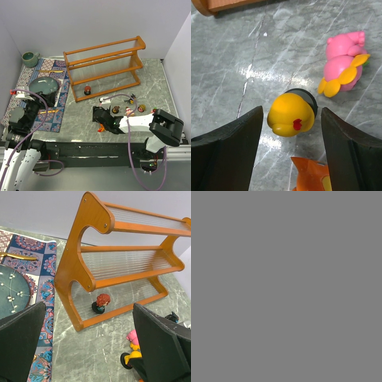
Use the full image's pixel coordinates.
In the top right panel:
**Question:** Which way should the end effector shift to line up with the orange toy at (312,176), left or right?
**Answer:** Right.

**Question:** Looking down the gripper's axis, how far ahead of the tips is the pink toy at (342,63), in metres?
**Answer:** 0.027 m.

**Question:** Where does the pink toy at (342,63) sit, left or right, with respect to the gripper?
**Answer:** Right.

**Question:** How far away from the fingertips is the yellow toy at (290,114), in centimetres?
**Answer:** 2.0 cm.

